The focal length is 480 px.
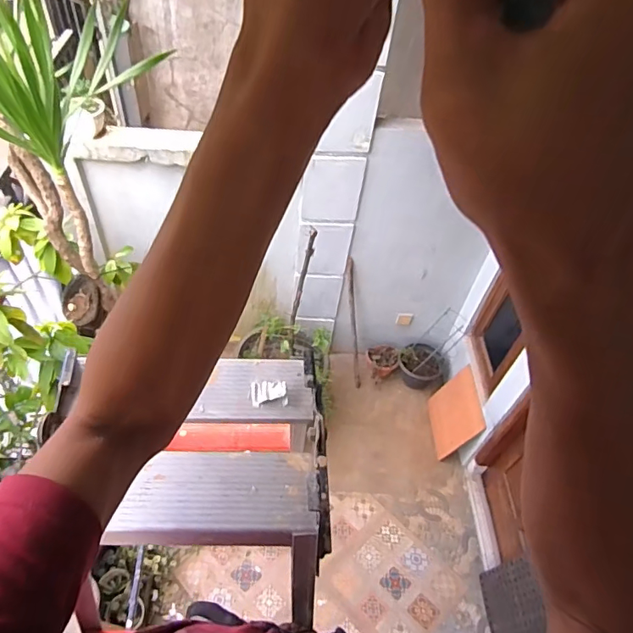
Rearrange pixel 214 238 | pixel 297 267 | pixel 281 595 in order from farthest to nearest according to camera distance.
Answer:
pixel 297 267 > pixel 281 595 > pixel 214 238

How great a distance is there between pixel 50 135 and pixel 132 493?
114.1 centimetres

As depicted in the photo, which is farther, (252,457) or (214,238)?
(252,457)

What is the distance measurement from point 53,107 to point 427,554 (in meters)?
2.36

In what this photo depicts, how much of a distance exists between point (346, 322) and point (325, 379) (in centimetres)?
43.5

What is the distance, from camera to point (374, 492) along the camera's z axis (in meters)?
2.53

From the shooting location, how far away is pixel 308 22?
0.18 meters

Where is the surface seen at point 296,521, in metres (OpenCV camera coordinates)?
(-0.020, 0.191, 0.428)

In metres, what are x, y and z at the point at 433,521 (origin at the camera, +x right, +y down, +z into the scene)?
(0.590, 1.059, 2.439)

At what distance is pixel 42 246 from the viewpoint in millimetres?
1597

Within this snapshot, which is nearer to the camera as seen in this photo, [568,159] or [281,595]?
[568,159]

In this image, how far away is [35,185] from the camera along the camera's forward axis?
138.5 centimetres

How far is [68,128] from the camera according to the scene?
4.213 feet

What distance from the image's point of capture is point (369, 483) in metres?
2.58

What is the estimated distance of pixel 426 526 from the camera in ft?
7.95

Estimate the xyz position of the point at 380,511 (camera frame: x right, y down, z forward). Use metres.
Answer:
(0.329, 1.026, 2.466)

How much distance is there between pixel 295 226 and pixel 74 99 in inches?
49.96

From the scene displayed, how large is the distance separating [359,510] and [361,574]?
320 mm

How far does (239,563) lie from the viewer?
84.36 inches

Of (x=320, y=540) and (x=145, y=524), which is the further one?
(x=320, y=540)

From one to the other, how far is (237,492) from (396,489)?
7.499 ft

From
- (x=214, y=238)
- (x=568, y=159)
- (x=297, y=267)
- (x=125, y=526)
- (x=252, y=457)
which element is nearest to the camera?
(x=568, y=159)

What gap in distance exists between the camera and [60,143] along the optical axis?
127.8cm
